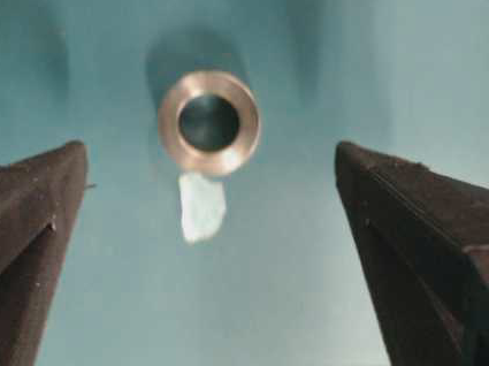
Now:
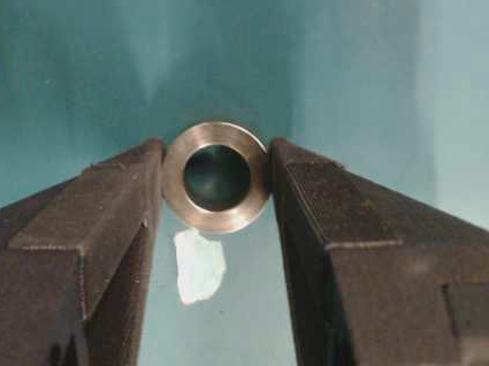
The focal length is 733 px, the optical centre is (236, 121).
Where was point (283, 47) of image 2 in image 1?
[280, 5]
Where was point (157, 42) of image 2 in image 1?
out of view
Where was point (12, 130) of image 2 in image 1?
[30, 80]
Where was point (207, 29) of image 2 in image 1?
out of view
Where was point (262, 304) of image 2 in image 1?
[259, 242]
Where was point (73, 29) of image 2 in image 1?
out of view
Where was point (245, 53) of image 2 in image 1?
[245, 10]
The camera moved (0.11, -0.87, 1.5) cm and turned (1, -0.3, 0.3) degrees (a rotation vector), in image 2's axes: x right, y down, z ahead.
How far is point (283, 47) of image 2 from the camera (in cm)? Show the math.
Match in image 1: (280, 5)
Lens distortion: small
Corrected for the turn = (280, 5) rotated by (-1, 0.3, -0.3) degrees = (283, 18)
Disparity in y = 18 − 47 = -29 px
Pixels from centre = 18 − 121 = -103 px
Depth = (focal length × move down − pixels from centre × move ahead) ÷ disparity = (733 × (-0.87) − (-103) × 1.5) ÷ (-29) = (-637.71 − (-154.5)) ÷ (-29) = -483.21 ÷ (-29) = 16.7 cm
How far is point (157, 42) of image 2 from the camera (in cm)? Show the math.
Match in image 1: out of view, so can't triangulate
Depth ≈ 16.5 cm
